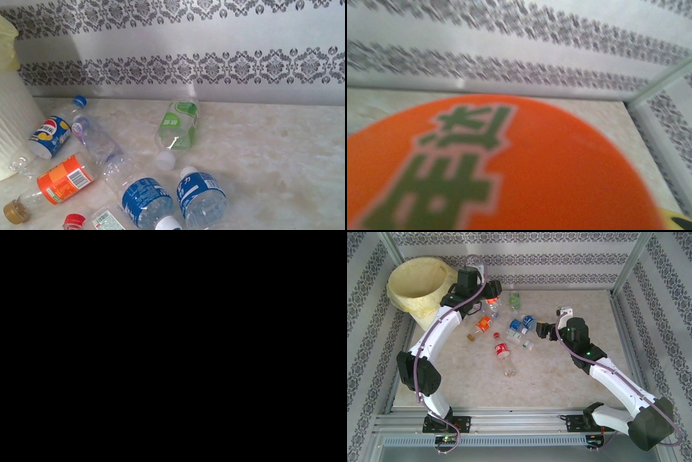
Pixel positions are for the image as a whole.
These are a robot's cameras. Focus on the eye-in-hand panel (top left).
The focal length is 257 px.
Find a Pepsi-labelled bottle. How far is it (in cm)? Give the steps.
Position in the image: (49, 135)
Endpoints: (40, 127), (61, 146)
Size in the image = √((61 − 40)² + (146 − 127)²) = 28 px
Real size ≈ 5.6 cm
Depth = focal length × real size ÷ size in the image = 257 × 5.6 ÷ 28 = 51.4 cm
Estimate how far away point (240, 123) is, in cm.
49.5
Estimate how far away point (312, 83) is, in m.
0.47
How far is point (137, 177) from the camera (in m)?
0.40
